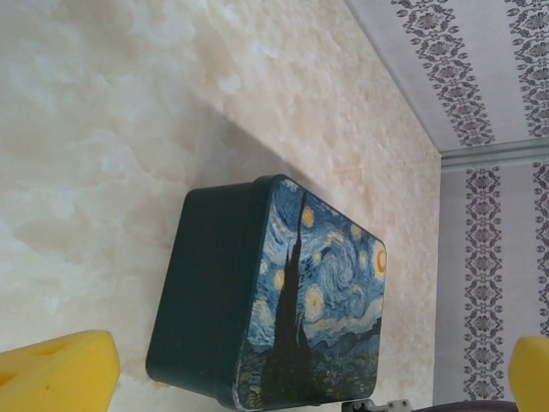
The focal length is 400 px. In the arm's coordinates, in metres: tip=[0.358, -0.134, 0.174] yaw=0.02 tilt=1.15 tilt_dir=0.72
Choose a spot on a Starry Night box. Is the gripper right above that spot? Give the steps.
Starry Night box: pixel (269, 319)
Spot straight below the gripper: (5, 315)
Error right in the picture ≈ 0.094 m
Error up in the picture ≈ -0.004 m
Picture right, in the arm's axes = (cos(yaw), sin(yaw)) = (cos(0.02), sin(0.02)) = (1.000, 0.020)
Picture up, in the arm's axes = (-sin(yaw), cos(yaw)) = (-0.020, 1.000)
Move = error right × picture right + error up × picture up = 0.094 × (1.000, 0.020) + (-0.004) × (-0.020, 1.000) = (0.094, -0.002) m
Target = tip + move = (0.358, -0.134) + (0.094, -0.002) = (0.452, -0.136) m
Distance to move = √(0.094² + (-0.002)²) = 0.094 m
Lined up (within 0.02 m)? 0.094 ≥ 0.02, so no
